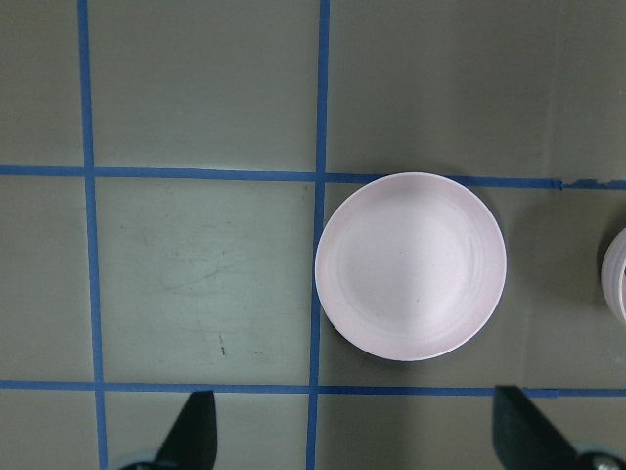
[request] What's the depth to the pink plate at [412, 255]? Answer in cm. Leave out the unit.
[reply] 49.3
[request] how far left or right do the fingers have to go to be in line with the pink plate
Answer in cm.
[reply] right 9.2
